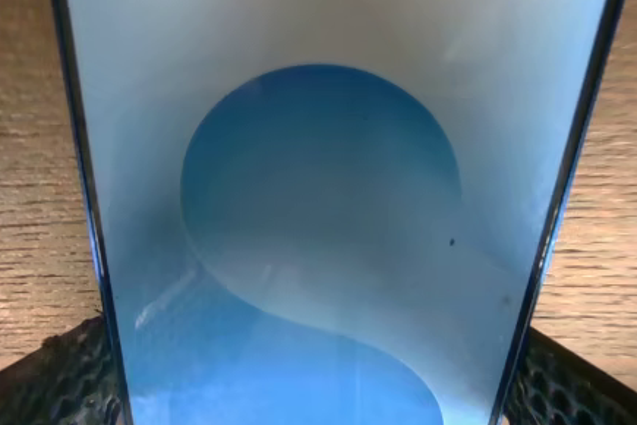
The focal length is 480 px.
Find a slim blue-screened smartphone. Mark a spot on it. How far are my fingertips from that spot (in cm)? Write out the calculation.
Where the fingertips would meet: at (316, 346), depth ≈ 9.5 cm
Slim blue-screened smartphone: at (336, 65), depth ≈ 6.8 cm
Forward = object depth - fingertip depth = 6.8 - 9.5 = -2.7 cm
Right of the fingertips ≈ 0.3 cm
Down from the fingertips ≈ -5.0 cm
Total distance = √(forward² + right² + down²) = √((-2.7)² + 0.3² + (-5.0)²) = 5.7 cm
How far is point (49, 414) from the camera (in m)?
0.07
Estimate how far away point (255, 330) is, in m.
0.08
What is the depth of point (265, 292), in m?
0.08
